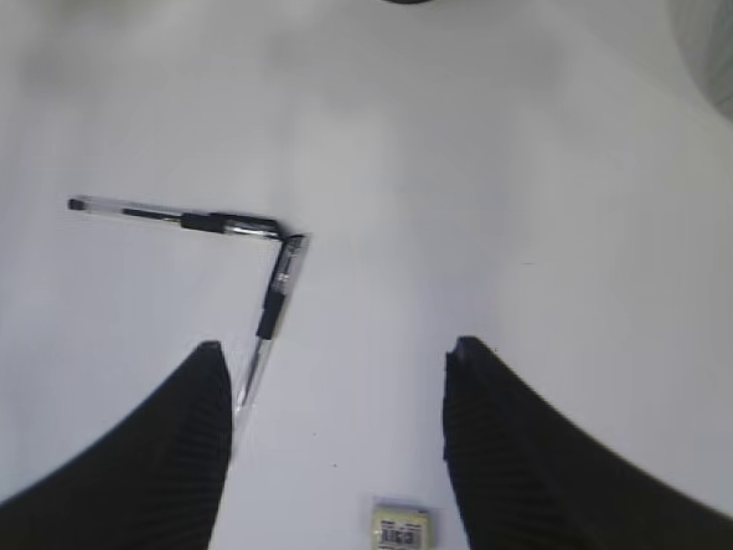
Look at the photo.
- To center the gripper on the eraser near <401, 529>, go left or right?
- Right.
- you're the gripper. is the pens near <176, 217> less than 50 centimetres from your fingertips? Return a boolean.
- True
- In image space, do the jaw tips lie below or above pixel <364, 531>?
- Above.
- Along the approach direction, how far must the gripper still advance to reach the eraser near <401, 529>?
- 145 millimetres.
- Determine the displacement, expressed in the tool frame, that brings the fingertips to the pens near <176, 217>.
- 98 millimetres left, then 86 millimetres down, then 270 millimetres forward.
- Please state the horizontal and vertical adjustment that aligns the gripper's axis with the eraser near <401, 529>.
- 40 millimetres right, then 226 millimetres down.
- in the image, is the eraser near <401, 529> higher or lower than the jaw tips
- Lower.
